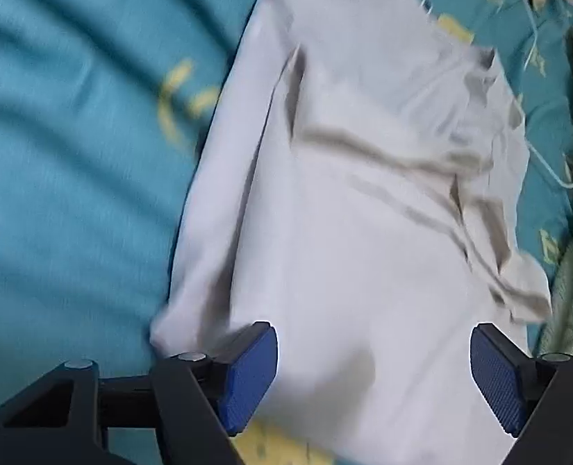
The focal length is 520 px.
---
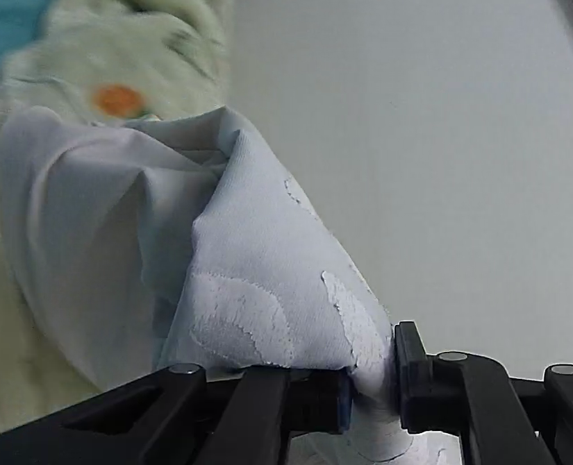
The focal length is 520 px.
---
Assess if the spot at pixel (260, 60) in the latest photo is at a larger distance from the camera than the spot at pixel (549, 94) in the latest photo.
yep
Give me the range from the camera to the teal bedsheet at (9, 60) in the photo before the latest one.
Close to 193 mm.
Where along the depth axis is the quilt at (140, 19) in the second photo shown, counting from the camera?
It's about 518 mm away.
